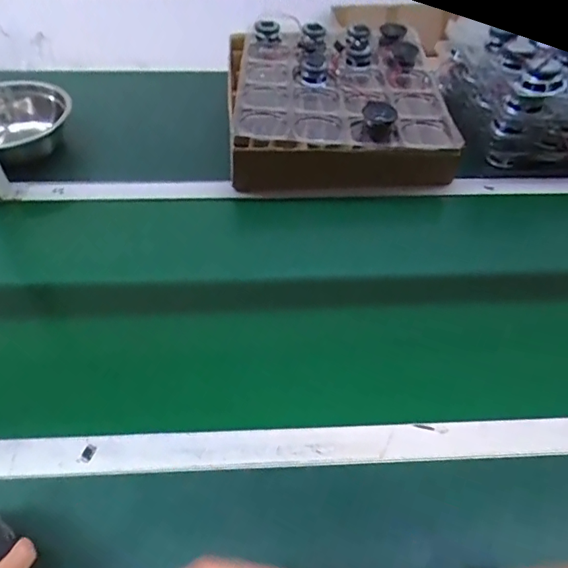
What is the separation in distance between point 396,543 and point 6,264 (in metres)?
0.807

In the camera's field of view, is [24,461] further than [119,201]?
No

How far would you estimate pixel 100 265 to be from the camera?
0.976m

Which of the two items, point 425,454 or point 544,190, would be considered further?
point 544,190

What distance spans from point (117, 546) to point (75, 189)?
1.804 ft

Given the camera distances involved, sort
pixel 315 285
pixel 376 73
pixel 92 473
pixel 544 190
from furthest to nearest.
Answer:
pixel 376 73 > pixel 544 190 > pixel 315 285 > pixel 92 473

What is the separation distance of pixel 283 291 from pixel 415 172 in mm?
295

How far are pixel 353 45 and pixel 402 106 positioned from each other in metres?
0.174

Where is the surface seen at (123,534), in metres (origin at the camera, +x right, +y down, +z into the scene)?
(-0.156, 0.244, 0.473)

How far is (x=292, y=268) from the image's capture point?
3.166 feet

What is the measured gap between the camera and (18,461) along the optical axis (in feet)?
1.692

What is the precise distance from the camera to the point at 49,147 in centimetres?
86.9

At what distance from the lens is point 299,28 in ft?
3.157

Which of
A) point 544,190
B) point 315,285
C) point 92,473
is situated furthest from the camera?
point 544,190

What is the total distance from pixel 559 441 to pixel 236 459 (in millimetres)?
355

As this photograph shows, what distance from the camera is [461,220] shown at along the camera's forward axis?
860 millimetres

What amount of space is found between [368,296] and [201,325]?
24.7cm

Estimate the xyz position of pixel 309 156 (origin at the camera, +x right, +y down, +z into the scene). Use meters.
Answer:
(0.039, -0.197, 0.752)

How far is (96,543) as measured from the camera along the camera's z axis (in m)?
0.469

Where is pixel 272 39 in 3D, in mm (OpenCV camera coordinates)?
(-24, -500, 994)

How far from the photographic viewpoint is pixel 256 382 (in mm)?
764

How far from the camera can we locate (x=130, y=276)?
999 millimetres

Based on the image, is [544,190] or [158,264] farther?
[158,264]
